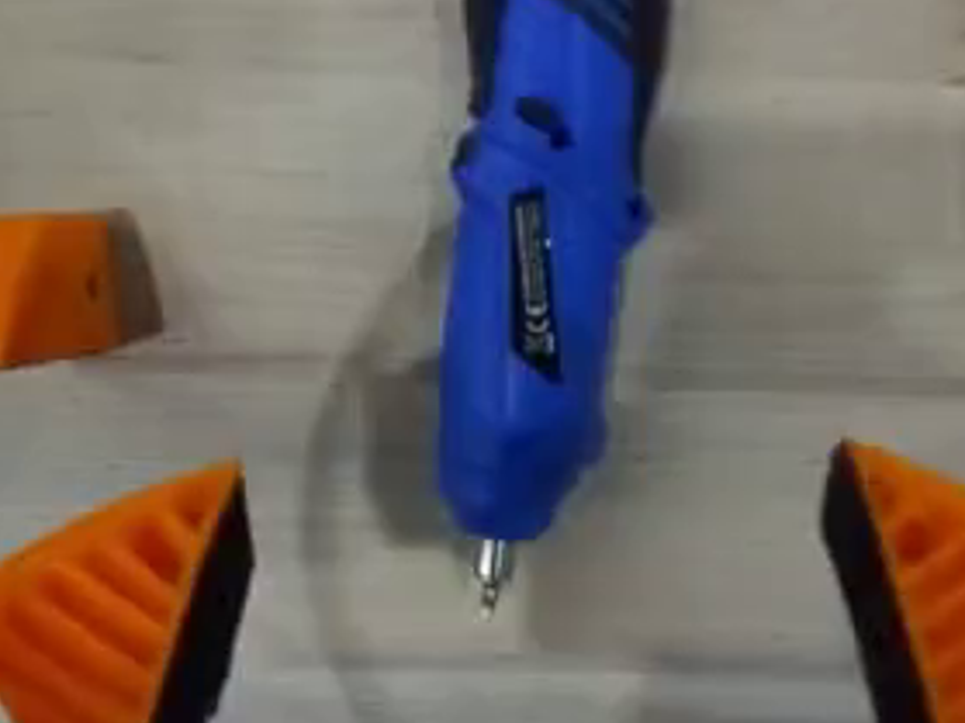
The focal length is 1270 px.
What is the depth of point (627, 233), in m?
0.346
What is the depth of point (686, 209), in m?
0.375
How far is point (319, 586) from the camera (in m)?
0.389
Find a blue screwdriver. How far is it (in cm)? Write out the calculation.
Pixel: (568, 22)
Endpoints: (461, 210), (648, 223)
Apparent size = √((648 - 461)² + (223 - 210)²) = 187 px
Actual size ≈ 5.2 cm
Distance from the camera = focal length · actual size / apparent size = 1270 · 5.2 / 187 = 35.3 cm
